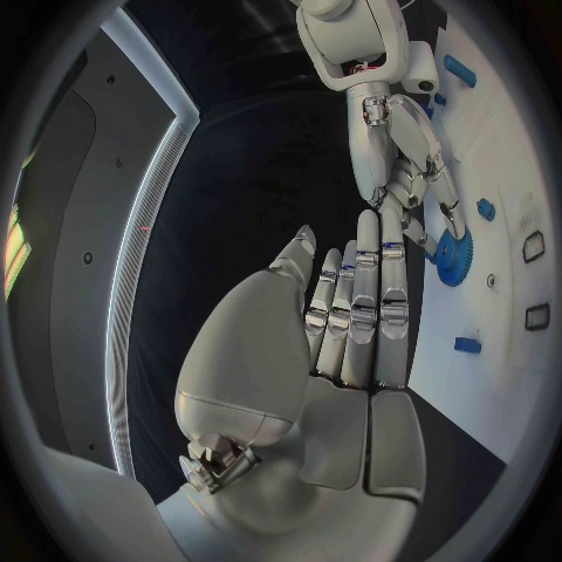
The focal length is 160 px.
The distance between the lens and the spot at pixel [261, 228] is six hundred thirty-three millimetres.
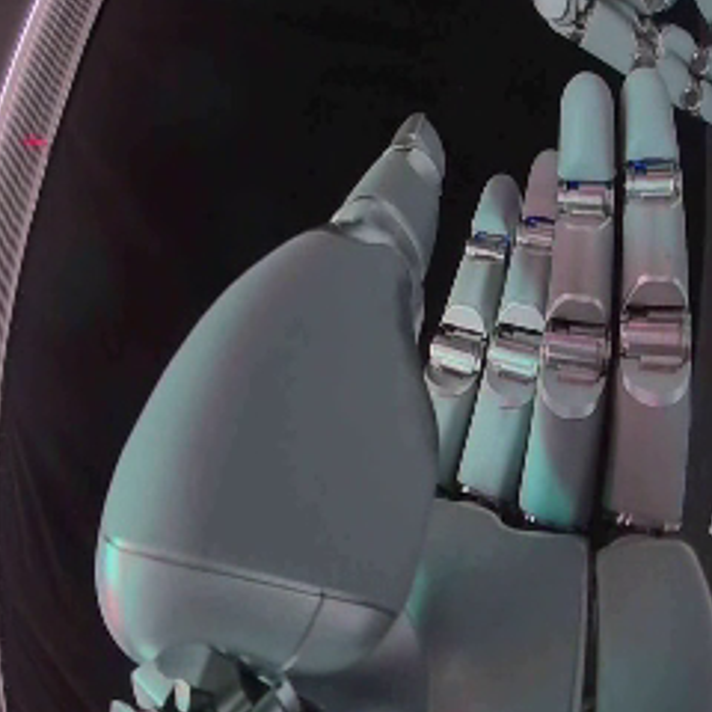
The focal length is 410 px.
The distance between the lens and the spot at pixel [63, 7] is eight hundred twenty-seven millimetres.
